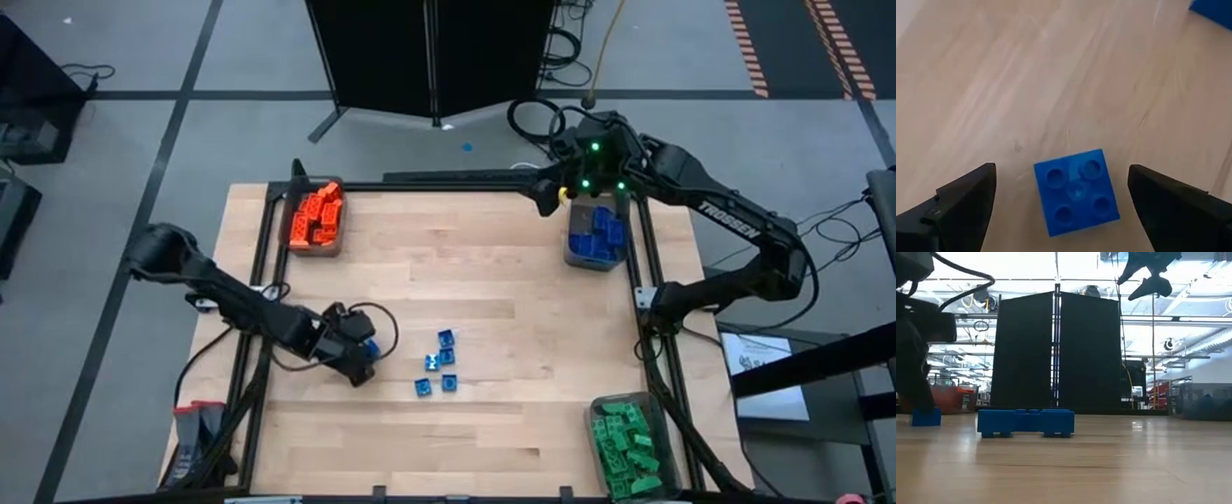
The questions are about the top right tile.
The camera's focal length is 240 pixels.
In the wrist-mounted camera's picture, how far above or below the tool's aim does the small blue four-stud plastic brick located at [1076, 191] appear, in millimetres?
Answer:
down 5 millimeters
